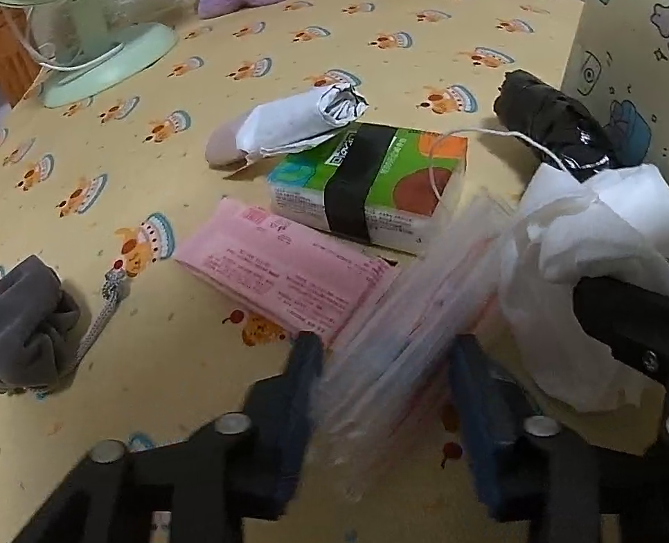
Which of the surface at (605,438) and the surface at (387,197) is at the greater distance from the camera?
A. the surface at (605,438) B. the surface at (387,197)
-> B.
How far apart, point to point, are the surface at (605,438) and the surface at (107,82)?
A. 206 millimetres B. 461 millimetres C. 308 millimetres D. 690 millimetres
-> B.
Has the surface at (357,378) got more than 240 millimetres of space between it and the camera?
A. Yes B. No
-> B.
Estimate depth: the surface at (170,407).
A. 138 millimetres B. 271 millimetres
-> A.
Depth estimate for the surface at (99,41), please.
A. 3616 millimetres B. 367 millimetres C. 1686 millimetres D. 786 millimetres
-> B.
